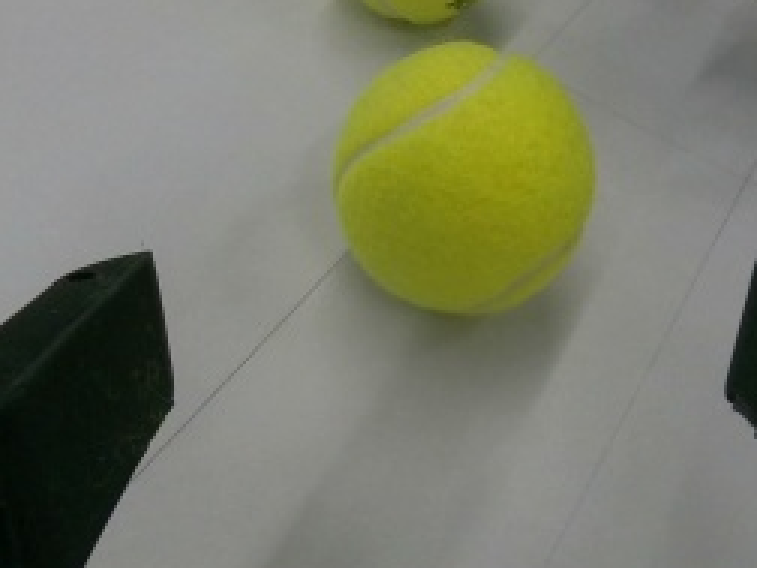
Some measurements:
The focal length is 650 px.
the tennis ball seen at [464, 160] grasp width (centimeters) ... 6
